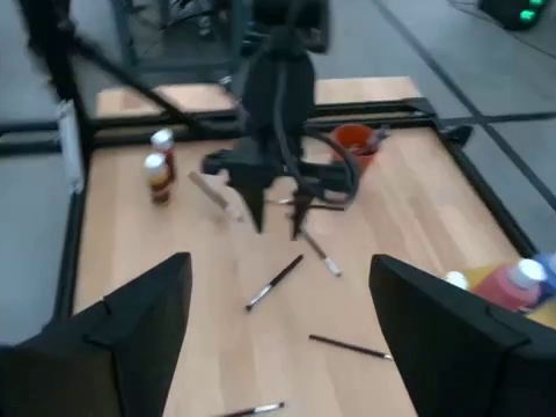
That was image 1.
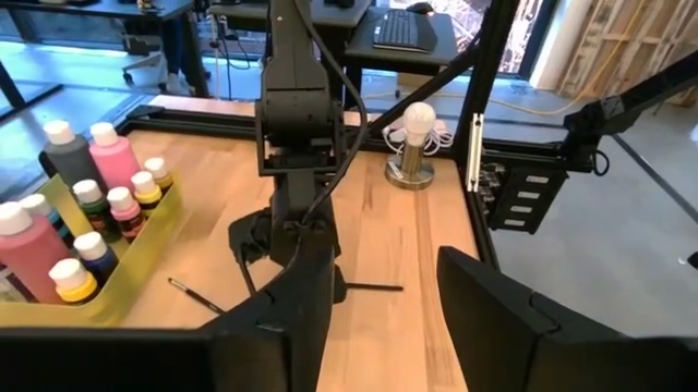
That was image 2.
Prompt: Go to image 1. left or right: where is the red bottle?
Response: right

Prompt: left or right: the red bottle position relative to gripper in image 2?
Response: left

